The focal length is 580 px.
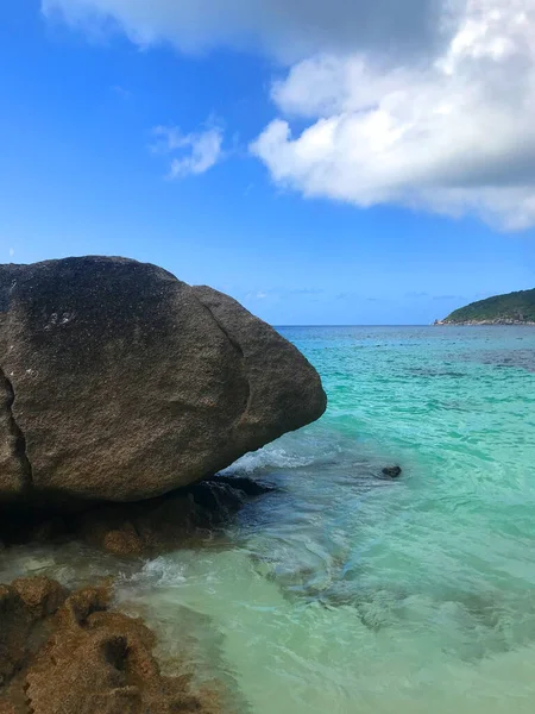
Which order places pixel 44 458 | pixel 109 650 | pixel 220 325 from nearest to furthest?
pixel 109 650 < pixel 44 458 < pixel 220 325

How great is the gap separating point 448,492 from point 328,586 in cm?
419

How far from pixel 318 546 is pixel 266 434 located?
1.44 metres

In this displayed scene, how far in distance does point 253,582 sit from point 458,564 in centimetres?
231

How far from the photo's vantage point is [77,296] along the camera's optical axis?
6785 millimetres

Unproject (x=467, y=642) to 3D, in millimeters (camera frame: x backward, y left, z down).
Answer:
(-4848, -1670, 2373)

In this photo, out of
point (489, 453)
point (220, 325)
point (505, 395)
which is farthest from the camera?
point (505, 395)

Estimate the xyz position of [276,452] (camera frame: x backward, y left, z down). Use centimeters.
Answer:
(-1238, -19, 204)

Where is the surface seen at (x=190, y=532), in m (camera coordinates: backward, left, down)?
(-6.97, 0.92, 2.10)

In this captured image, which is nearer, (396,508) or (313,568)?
(313,568)

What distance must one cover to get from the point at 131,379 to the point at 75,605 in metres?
2.42

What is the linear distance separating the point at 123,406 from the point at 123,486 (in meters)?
0.86

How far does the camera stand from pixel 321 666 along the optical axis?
4457 mm

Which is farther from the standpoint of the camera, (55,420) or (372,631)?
(55,420)

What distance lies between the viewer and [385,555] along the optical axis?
6.65m

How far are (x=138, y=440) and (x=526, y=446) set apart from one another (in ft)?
30.7

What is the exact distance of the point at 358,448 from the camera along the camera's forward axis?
13039 mm

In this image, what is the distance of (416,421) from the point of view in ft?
53.2

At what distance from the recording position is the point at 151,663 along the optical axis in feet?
13.8

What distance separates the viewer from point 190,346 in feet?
22.2

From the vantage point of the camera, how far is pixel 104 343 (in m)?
6.53

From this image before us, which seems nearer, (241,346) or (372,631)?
(372,631)

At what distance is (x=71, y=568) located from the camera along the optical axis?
584 cm
